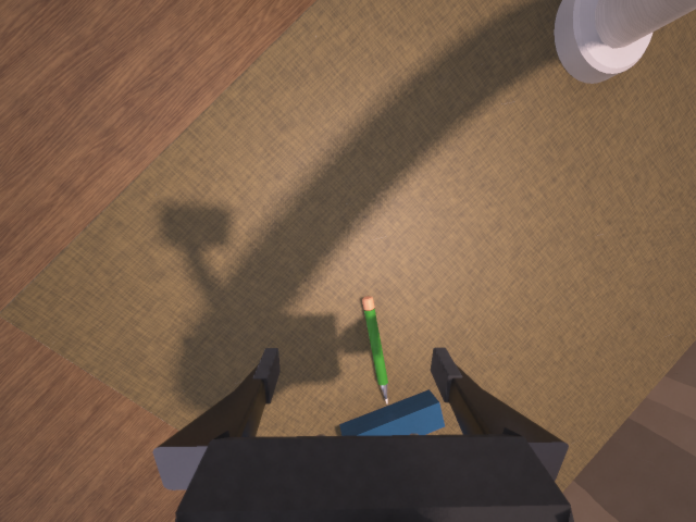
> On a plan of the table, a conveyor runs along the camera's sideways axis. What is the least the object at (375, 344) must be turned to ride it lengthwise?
79°
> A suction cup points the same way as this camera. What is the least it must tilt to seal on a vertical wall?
77°
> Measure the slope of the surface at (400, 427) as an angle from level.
0°
